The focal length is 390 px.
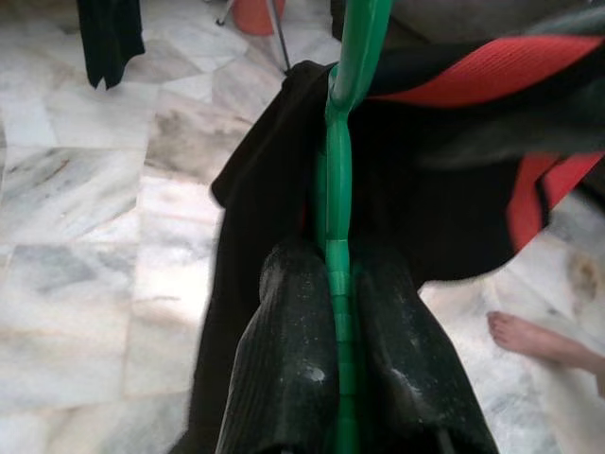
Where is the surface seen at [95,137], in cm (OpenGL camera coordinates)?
(-55.9, 24.0, -100.4)

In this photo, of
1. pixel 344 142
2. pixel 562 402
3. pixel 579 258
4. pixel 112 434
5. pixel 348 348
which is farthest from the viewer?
pixel 579 258

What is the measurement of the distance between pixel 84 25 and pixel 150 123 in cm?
26.9

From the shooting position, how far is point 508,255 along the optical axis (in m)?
0.175

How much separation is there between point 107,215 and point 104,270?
14.3 cm

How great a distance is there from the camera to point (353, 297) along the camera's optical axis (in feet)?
0.241

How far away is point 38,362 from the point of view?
0.709 metres

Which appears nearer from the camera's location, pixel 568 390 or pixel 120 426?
pixel 120 426

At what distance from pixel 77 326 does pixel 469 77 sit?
861mm

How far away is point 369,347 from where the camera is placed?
0.202 feet

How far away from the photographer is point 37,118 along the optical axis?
1.000 m

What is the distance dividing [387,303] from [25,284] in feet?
3.059

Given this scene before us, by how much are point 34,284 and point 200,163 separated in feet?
1.542

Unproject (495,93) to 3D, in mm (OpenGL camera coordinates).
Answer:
(48, 34, -96)

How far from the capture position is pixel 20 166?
3.005ft

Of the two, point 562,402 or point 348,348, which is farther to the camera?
point 562,402

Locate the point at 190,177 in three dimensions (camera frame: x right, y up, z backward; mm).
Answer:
(-303, 132, -994)

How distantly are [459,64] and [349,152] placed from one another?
0.037 meters

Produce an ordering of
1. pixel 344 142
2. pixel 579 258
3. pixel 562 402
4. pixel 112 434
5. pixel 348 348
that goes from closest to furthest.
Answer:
pixel 348 348, pixel 344 142, pixel 112 434, pixel 562 402, pixel 579 258

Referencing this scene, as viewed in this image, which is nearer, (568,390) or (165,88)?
(568,390)

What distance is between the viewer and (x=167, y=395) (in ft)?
2.373

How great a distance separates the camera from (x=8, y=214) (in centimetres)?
84.9

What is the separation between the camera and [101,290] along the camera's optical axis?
0.801 metres
